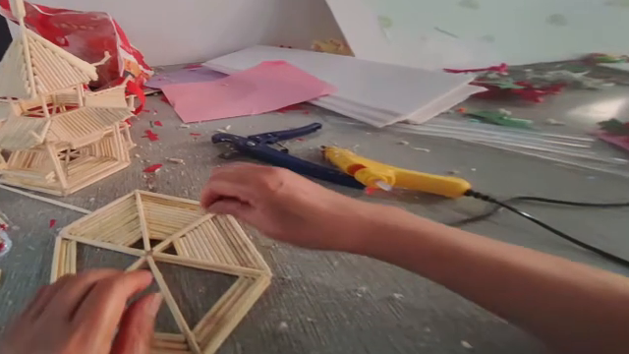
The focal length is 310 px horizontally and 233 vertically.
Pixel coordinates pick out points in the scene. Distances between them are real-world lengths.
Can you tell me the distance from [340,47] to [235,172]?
819 millimetres

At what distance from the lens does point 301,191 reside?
0.847 ft

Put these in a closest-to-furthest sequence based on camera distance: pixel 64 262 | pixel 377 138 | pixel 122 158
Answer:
pixel 64 262
pixel 122 158
pixel 377 138

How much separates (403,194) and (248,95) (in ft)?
1.085

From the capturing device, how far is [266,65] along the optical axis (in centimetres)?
71.1

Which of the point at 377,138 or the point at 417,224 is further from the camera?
the point at 377,138

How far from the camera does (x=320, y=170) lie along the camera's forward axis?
429 millimetres

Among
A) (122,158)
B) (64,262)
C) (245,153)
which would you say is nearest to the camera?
(64,262)

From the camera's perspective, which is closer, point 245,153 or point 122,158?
point 122,158

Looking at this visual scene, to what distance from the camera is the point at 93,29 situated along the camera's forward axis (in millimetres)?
487

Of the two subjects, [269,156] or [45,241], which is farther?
[269,156]

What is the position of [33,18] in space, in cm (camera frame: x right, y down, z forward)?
(-47.1, -37.3, 36.5)

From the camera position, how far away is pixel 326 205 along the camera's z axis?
0.846 feet

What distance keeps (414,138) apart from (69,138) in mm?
487

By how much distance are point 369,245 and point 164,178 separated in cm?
23.5

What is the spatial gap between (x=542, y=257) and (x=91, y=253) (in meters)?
0.304

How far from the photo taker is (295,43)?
929mm

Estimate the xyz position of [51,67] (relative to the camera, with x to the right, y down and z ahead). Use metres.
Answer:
(-0.251, -0.139, 0.232)

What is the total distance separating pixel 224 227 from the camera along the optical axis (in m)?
0.330

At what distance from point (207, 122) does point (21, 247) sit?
366mm

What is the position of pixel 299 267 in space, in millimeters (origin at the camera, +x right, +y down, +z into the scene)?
(-17, 99, 326)

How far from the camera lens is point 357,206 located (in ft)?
0.888

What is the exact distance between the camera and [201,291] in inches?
10.97
